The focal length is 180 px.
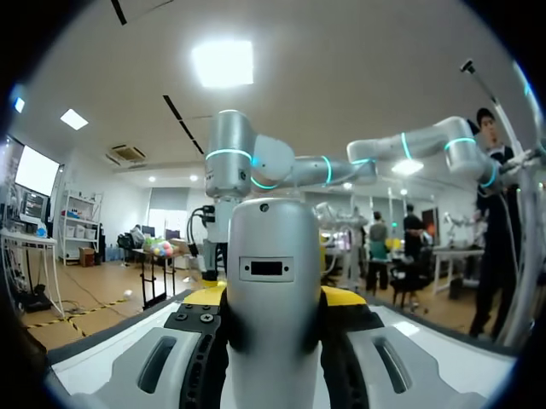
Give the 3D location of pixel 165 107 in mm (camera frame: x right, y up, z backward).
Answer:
(-1575, 1462, -1886)

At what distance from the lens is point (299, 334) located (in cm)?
7.0

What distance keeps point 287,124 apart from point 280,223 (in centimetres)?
281.1

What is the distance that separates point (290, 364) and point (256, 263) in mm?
56

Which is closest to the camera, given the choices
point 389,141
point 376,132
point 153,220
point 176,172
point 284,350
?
point 284,350

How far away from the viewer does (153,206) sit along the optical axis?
4.636 metres

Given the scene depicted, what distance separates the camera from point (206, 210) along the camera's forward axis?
0.302 m

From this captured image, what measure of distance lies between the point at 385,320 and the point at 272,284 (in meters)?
0.422

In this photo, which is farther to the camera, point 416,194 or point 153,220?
point 153,220

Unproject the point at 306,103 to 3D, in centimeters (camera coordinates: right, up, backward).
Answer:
(38.3, 141.2, -205.1)

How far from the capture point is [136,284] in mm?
2259

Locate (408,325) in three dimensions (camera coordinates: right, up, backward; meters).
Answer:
(0.290, -0.254, -0.261)

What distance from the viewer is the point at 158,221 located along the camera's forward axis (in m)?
4.561

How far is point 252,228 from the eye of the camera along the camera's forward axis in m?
0.080

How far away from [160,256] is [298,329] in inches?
76.77

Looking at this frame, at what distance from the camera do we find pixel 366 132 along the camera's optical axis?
8.181 feet

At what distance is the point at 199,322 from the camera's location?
6.2cm

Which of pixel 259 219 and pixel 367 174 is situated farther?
pixel 367 174

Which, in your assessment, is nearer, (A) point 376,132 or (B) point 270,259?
(B) point 270,259

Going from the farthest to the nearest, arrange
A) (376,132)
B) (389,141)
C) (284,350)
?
(376,132) > (389,141) > (284,350)

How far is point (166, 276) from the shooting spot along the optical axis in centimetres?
280.4

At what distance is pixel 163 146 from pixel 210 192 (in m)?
3.560

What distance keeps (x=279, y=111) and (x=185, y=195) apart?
381.2 cm
